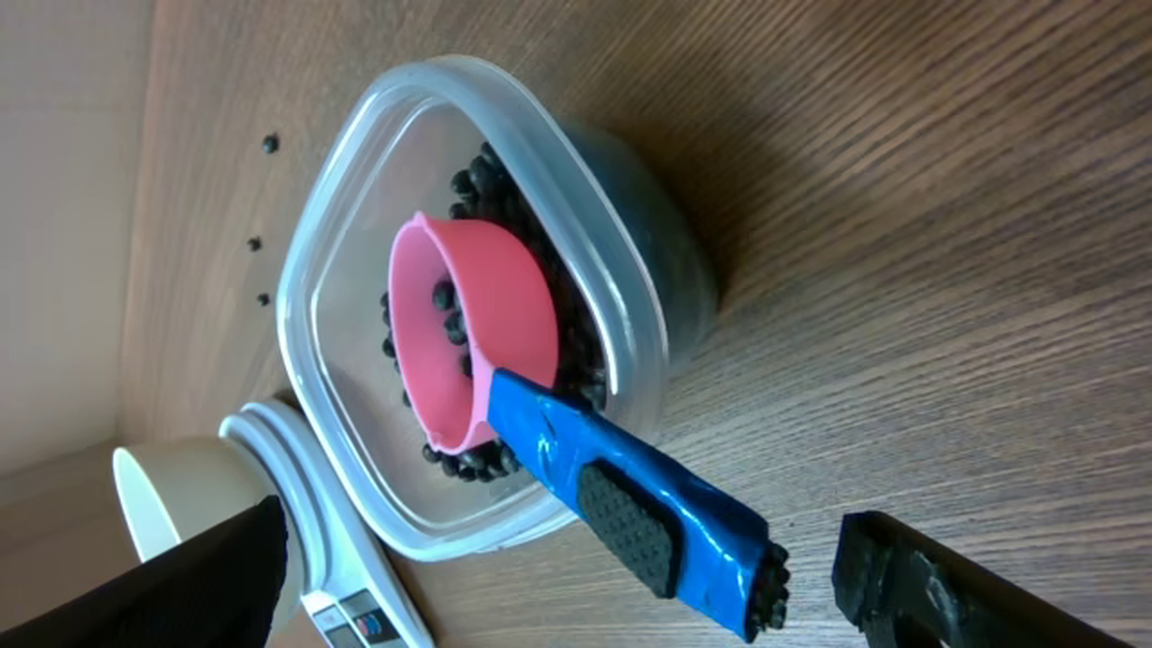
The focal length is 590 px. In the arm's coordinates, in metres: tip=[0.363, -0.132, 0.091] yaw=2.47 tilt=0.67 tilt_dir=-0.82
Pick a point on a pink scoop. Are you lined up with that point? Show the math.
Pink scoop: at (465, 251)
Going straight down, the gripper lands at: (616, 497)
Gap right in the image ≈ -0.073 m
Gap up in the image ≈ 0.030 m
Image right, in the arm's axes = (cos(yaw), sin(yaw)) = (cos(2.47), sin(2.47)) = (-0.783, 0.622)
Image up, in the arm's axes = (-sin(yaw), cos(yaw)) = (-0.622, -0.783)
Move = gap right × image right + gap up × image up = -0.073 × (-0.783, 0.622) + 0.030 × (-0.622, -0.783) = (0.038, -0.069) m
New position = tip + move = (0.363, -0.132) + (0.038, -0.069) = (0.401, -0.201) m
Length of the move = √(0.038² + (-0.069)²) = 0.079 m
Lined up (within 0.02 m)? 0.079 ≥ 0.02, so no
